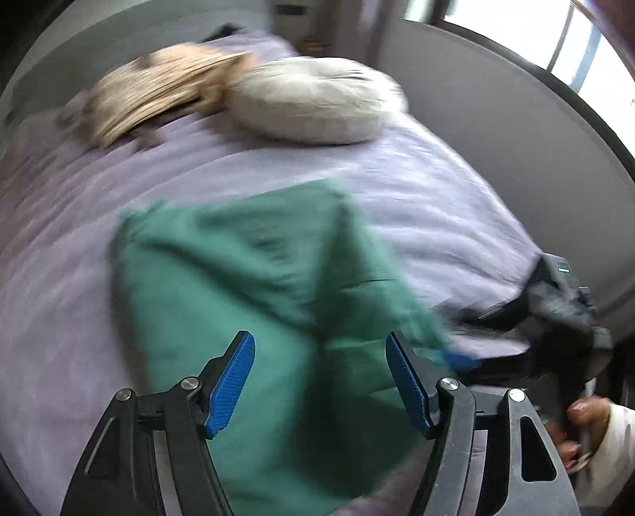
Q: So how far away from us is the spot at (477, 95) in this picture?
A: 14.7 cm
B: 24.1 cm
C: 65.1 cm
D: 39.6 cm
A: C
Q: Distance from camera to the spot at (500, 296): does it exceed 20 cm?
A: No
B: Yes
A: B
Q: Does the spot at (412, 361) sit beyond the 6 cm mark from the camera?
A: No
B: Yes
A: B
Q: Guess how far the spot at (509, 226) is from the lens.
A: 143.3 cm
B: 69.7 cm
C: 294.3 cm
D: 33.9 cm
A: D
